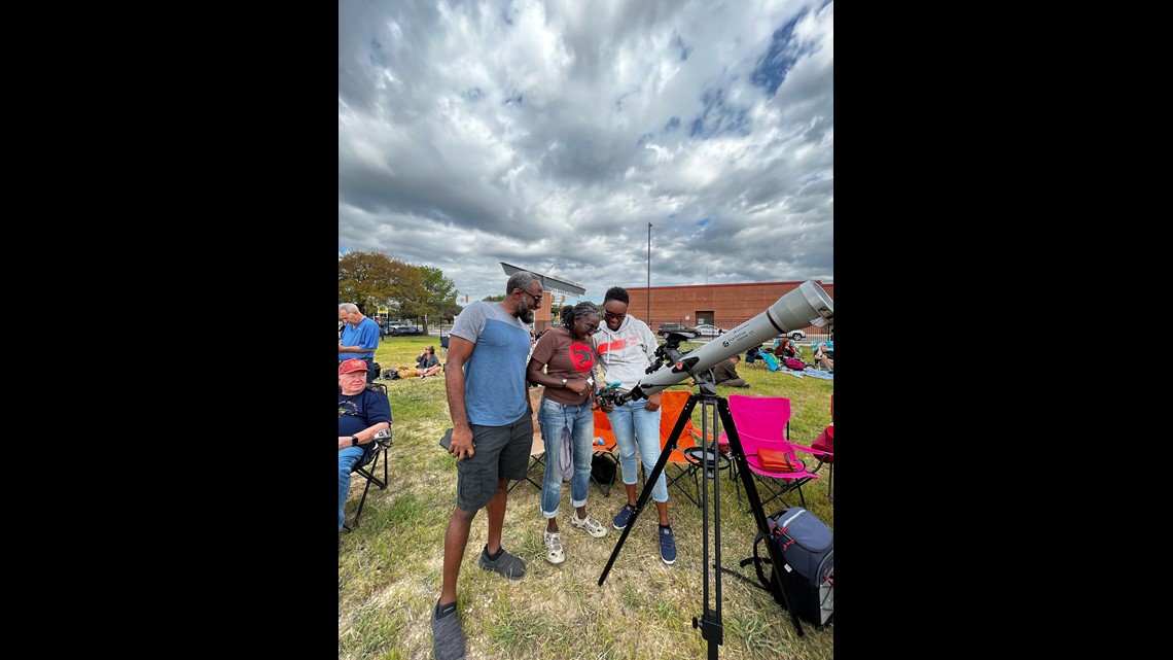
In the real world, how long is the telescope tripod at (706, 470)? Answer in a sentence. I'd put the telescope tripod at (706, 470) at 3.3 feet.
Looking at this photo, what's the depth of the backpack at (798, 564)? Tell me briefly. Roughly 5.0 feet from the viewpoint.
Distance of the telescope tripod at (706, 470) from the lens? Tell me briefly. Around 4.7 feet.
what is distance of the white telescope tube at (746, 336) to the camera
Answer in a sentence. The camera is 4.4 feet from the white telescope tube at (746, 336).
